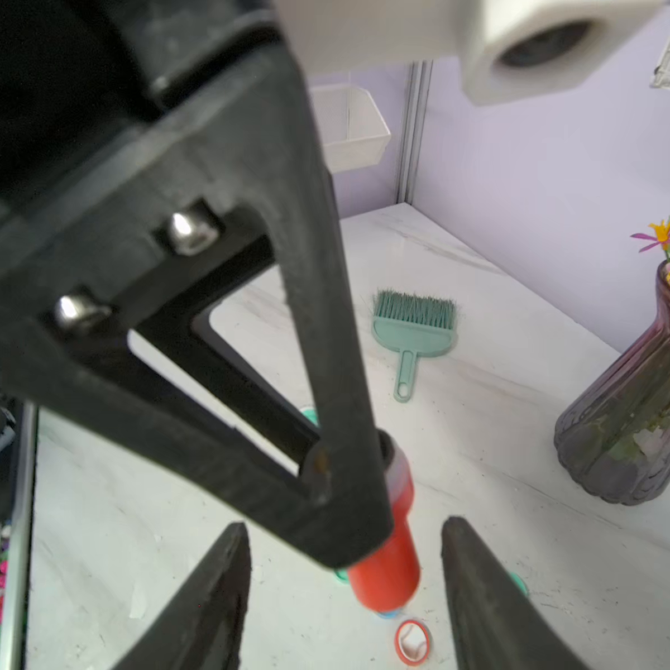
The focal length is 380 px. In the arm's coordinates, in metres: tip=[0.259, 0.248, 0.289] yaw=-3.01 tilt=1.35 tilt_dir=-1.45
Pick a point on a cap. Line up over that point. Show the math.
Cap: at (414, 640)
Going straight down, the gripper lands at: (345, 541)
Gap right in the image ≈ 0.063 m
Gap up in the image ≈ 0.043 m, ignoring height (the point only appears below the landing spot because of the viewpoint)
Image right, in the arm's axes = (cos(yaw), sin(yaw)) = (cos(-3.01), sin(-3.01)) = (-0.991, -0.131)
Image up, in the arm's axes = (-sin(yaw), cos(yaw)) = (0.131, -0.991)
Move = gap right × image right + gap up × image up = 0.063 × (-0.991, -0.131) + 0.043 × (0.131, -0.991) = (-0.057, -0.051) m
New position = tip + move = (0.259, 0.248) + (-0.057, -0.051) = (0.202, 0.197) m
Length of the move = √((-0.057)² + (-0.051)²) = 0.076 m
Already lined up (within 0.02 m)? 0.076 ≥ 0.02, so no
